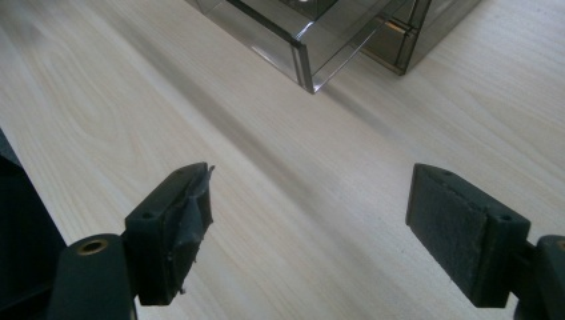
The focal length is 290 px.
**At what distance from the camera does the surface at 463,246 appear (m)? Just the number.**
0.075

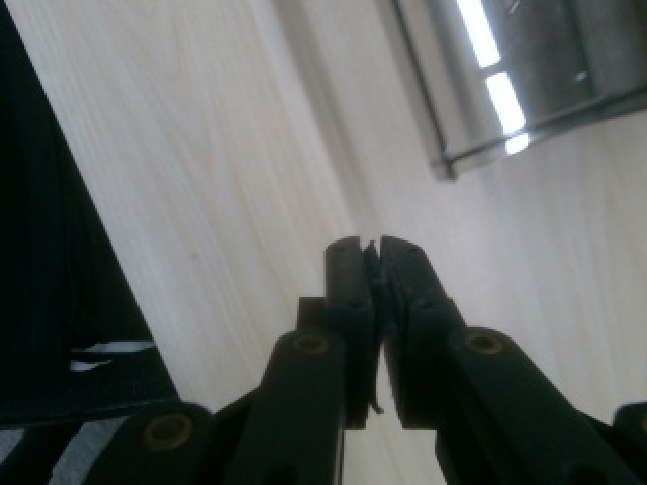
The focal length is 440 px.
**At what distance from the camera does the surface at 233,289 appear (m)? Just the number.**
0.231

